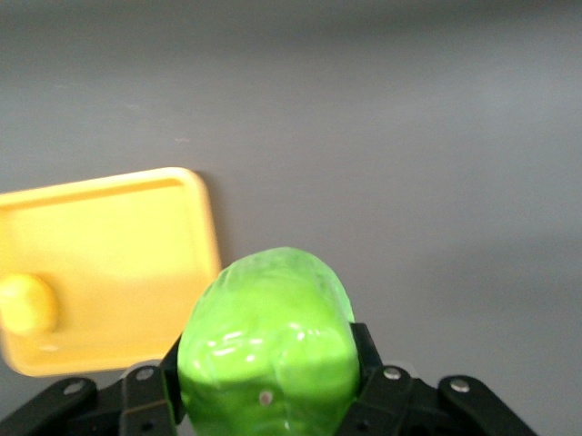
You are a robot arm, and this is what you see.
pixel <95, 313> observed depth ... 51.5 cm.
depth reading for pixel <211, 89> ... 45.9 cm.
camera range to pixel <412, 206> ... 45.3 cm.
depth to pixel <247, 96> ... 45.6 cm.
spatial distance pixel <95, 313> to pixel <348, 105> ... 46.6 cm.
Euclidean distance pixel <412, 206> to pixel <247, 96> ... 25.6 cm.
